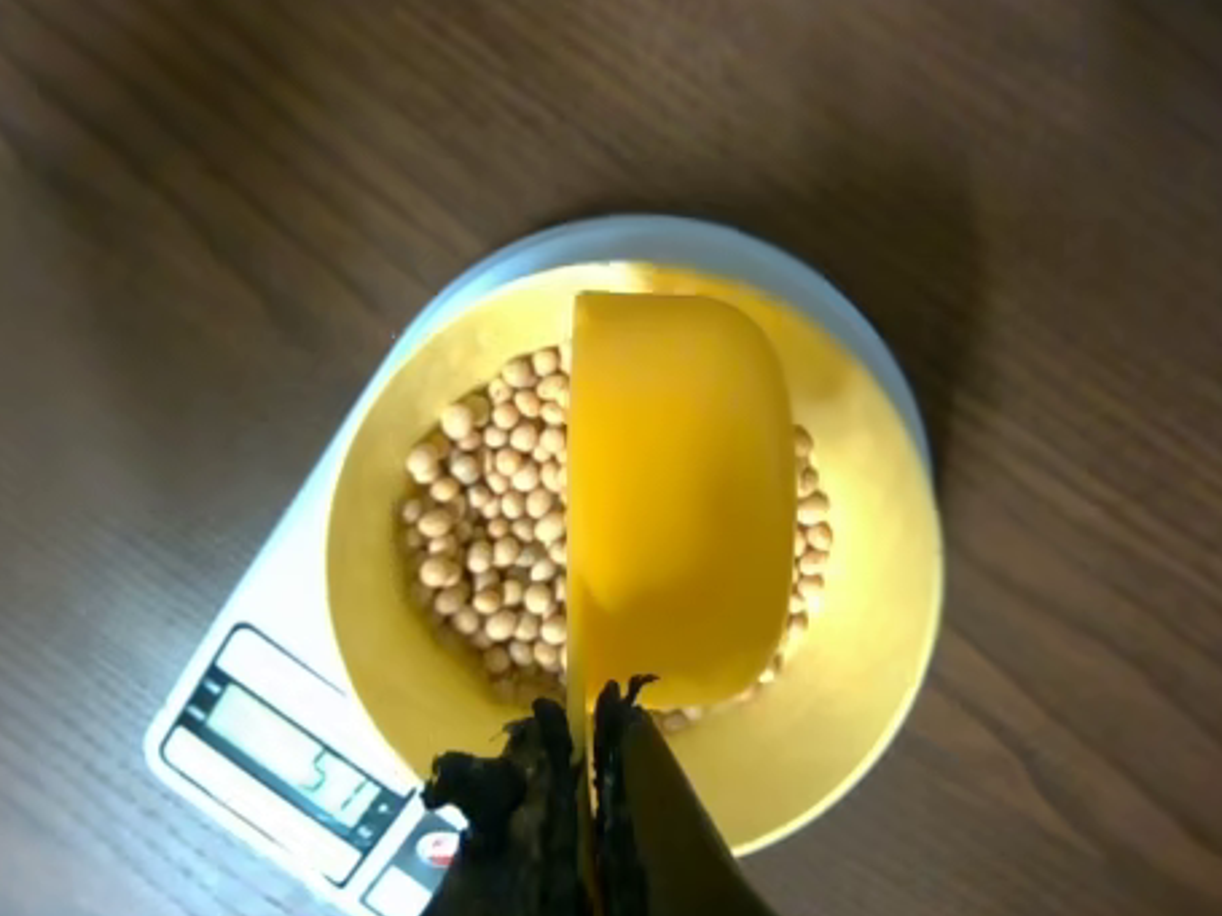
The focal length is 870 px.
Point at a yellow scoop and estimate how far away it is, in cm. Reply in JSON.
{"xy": [680, 492], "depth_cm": 11.4}
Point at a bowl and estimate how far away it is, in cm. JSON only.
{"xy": [893, 672], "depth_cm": 16.9}
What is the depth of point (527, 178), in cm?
24.2
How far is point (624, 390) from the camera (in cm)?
11.7
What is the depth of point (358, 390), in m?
0.25
